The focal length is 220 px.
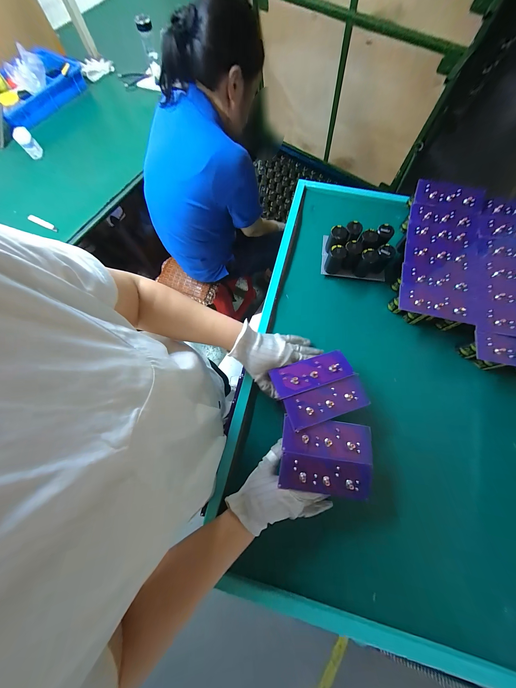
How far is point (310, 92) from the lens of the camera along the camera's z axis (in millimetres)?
1056

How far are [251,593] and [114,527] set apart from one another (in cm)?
30.7

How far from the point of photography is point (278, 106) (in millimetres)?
1170

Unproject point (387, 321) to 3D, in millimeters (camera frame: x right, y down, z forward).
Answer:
(296, -52, 495)

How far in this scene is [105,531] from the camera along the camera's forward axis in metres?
0.15

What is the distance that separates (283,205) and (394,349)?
116.4 centimetres

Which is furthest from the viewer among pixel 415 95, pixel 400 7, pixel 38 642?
pixel 415 95

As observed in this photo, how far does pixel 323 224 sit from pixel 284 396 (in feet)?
1.46

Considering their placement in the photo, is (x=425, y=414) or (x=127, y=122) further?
(x=127, y=122)

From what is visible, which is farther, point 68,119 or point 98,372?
point 68,119

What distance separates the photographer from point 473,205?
0.47 m

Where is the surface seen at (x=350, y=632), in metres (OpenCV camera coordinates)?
(0.131, 0.409, 0.308)

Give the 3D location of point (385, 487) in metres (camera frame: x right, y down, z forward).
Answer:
(0.238, 0.268, 0.406)

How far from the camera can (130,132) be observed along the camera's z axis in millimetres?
1112

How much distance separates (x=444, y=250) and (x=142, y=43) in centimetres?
165.7

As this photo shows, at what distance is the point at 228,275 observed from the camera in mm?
1027

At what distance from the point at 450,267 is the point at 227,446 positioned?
0.56 meters

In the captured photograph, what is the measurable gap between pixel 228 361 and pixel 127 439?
1.21 metres

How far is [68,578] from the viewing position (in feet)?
0.45

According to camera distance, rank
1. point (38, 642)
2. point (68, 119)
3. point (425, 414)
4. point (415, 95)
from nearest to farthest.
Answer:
point (38, 642) < point (425, 414) < point (415, 95) < point (68, 119)

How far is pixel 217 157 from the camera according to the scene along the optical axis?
1.862ft

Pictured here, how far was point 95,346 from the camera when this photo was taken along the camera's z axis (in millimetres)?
178

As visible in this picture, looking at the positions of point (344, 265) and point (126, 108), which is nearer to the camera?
point (344, 265)
